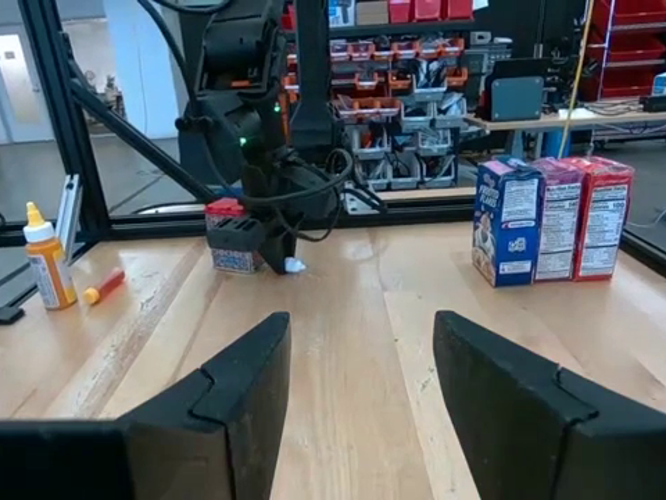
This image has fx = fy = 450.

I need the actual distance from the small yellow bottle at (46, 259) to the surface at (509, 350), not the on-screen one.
514 mm

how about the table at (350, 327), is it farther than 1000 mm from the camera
No

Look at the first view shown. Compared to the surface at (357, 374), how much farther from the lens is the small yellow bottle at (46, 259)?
102 mm

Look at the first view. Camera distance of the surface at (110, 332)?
440 mm

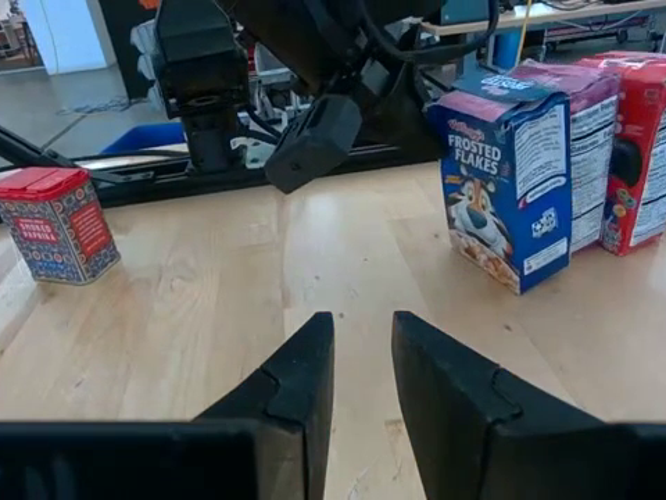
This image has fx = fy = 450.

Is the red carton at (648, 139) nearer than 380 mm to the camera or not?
Yes

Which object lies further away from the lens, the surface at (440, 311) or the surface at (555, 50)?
The surface at (555, 50)

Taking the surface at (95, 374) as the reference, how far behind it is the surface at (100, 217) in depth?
86 mm

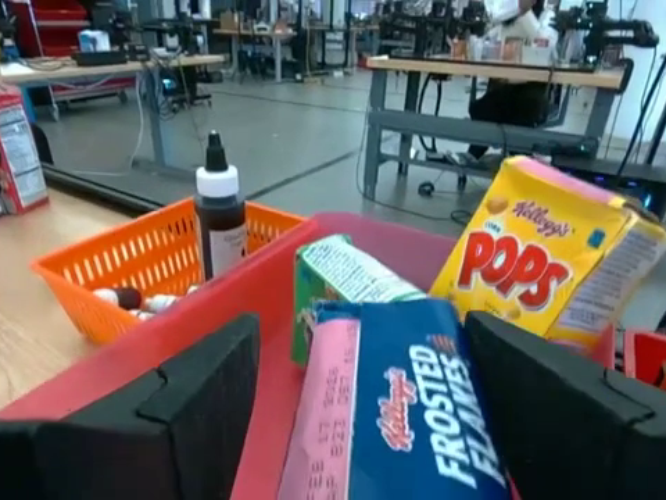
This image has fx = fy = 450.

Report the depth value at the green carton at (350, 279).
212 mm

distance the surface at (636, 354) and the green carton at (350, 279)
149 mm

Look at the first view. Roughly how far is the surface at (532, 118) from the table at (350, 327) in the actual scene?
2059 mm

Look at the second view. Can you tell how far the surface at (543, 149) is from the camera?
250 mm

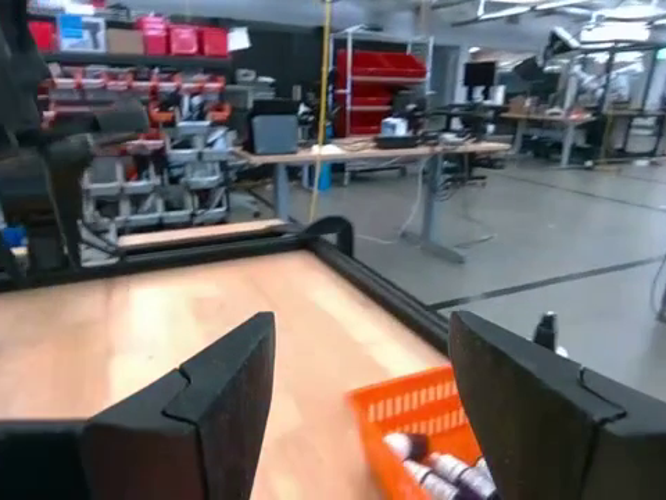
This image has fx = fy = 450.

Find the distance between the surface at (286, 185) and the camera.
2610 mm

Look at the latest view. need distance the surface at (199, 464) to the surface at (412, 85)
5672 mm

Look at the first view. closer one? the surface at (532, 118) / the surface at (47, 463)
The surface at (47, 463)

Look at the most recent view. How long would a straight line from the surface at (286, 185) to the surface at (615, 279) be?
2112 mm

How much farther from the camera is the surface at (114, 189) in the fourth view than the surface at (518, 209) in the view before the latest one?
1778 mm

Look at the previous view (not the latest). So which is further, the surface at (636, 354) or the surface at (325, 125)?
The surface at (325, 125)

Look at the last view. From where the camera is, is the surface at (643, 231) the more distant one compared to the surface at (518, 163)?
No

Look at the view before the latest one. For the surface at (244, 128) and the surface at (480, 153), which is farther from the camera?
The surface at (244, 128)

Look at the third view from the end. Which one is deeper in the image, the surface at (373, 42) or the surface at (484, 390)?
The surface at (373, 42)

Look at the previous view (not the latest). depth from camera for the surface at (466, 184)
3193 mm

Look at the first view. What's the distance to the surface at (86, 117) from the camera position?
656 mm

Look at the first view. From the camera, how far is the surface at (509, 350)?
82 mm

